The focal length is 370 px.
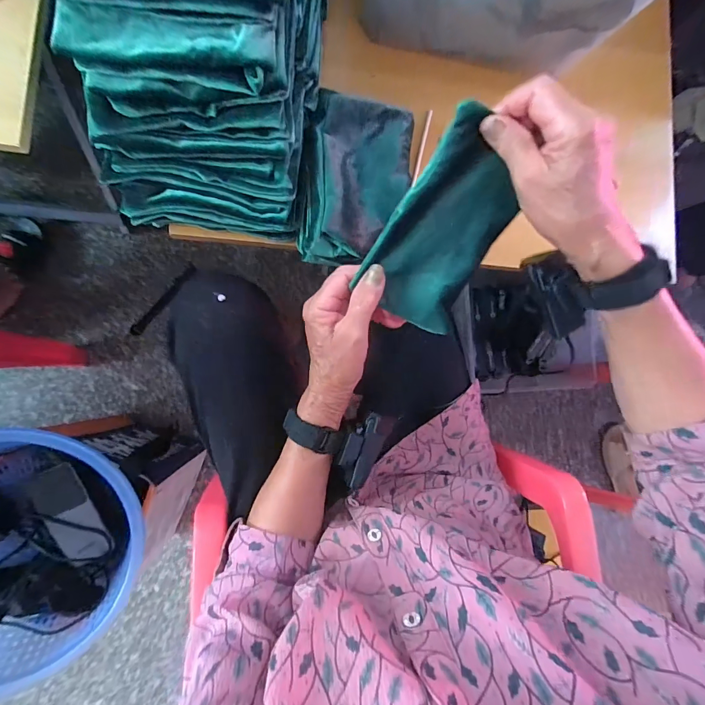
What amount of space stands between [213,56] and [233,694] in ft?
1.439

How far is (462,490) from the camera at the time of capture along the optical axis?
445 millimetres

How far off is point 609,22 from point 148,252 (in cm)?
86.1

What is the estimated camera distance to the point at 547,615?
0.822 ft

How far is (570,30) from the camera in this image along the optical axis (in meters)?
0.387

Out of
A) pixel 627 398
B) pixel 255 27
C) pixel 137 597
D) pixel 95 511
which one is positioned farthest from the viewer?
pixel 137 597

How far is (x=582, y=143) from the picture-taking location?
246mm

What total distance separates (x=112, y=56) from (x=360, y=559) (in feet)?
1.505

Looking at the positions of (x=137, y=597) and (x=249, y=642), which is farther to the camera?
(x=137, y=597)

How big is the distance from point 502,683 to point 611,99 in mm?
749

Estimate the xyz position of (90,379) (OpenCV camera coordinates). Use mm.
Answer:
(-553, 56, 791)

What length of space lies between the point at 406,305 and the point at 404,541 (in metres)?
0.205

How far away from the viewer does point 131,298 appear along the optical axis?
32.72 inches

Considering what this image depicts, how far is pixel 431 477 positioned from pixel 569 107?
14.77 inches

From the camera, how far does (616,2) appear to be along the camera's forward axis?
0.356 m

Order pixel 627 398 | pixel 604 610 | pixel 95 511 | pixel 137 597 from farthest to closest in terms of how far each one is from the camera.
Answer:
pixel 137 597 → pixel 95 511 → pixel 627 398 → pixel 604 610

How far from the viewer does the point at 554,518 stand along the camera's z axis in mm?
446

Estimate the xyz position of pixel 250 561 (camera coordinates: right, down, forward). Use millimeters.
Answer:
(-91, 186, 333)

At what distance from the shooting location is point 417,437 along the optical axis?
47.3 cm

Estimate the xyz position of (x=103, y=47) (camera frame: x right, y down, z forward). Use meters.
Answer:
(-0.190, -0.233, 0.285)

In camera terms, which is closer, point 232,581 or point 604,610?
point 604,610

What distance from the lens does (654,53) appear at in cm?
50.4

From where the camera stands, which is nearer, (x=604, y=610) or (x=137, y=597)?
(x=604, y=610)
